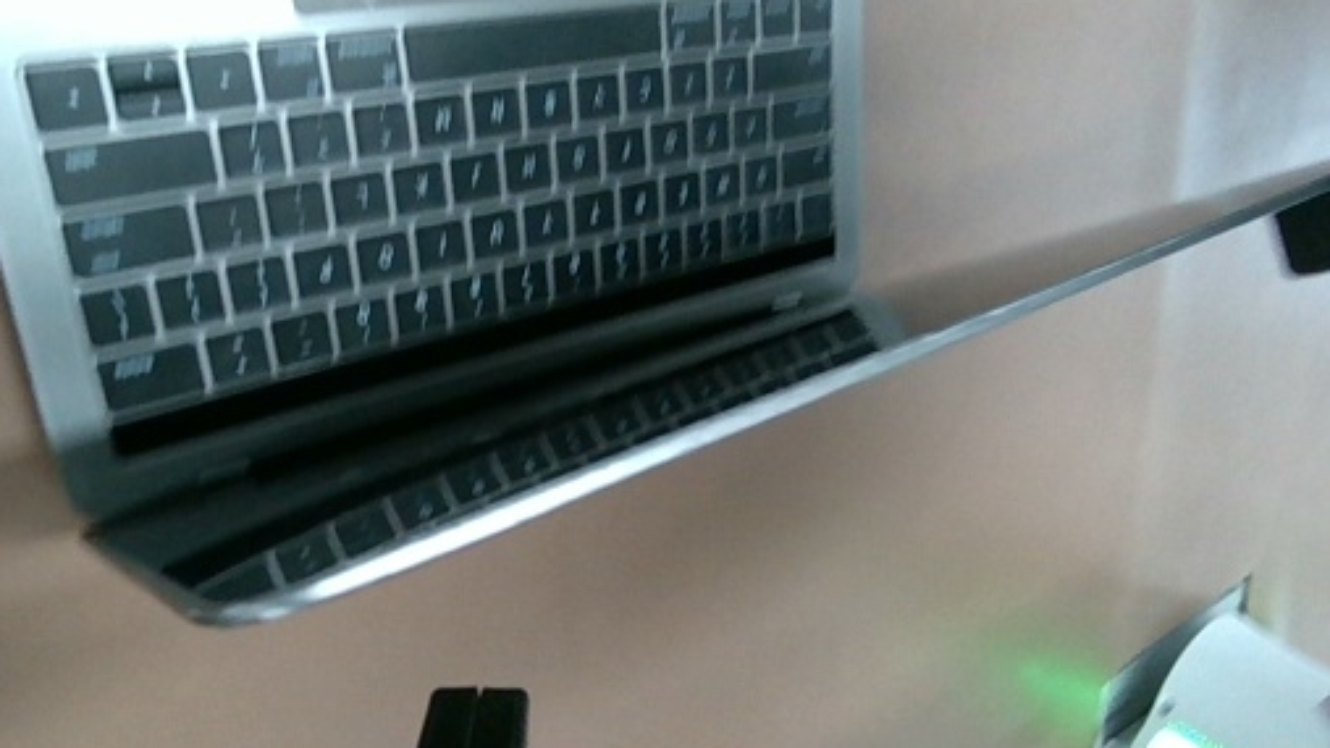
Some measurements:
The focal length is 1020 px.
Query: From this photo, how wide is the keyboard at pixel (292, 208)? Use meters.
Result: approximately 0.103m
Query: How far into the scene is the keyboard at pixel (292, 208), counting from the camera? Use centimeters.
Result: approximately 28.8cm
